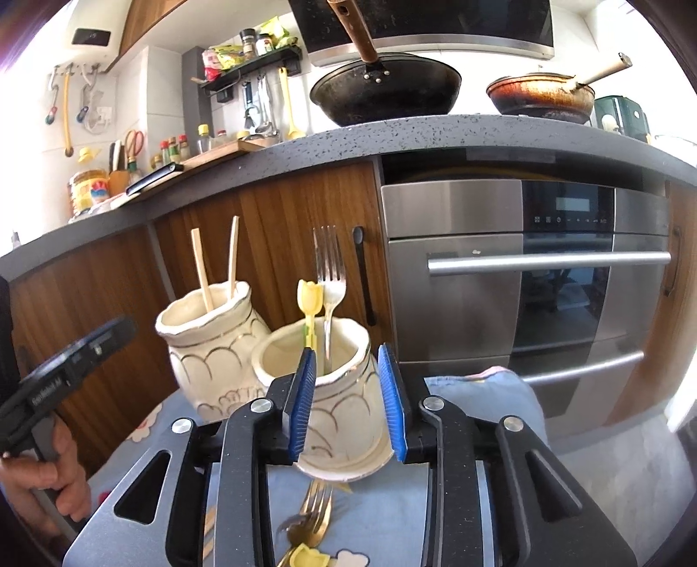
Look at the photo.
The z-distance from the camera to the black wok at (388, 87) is 40 cm.
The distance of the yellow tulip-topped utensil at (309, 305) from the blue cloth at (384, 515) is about 17 cm.
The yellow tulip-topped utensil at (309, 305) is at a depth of 20 cm.
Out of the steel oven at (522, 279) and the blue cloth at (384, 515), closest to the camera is the blue cloth.
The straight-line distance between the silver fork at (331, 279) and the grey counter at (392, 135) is 20 cm.
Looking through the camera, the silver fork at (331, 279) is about 20 cm away.
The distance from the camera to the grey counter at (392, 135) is 28 cm.
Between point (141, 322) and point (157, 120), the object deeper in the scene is point (157, 120).
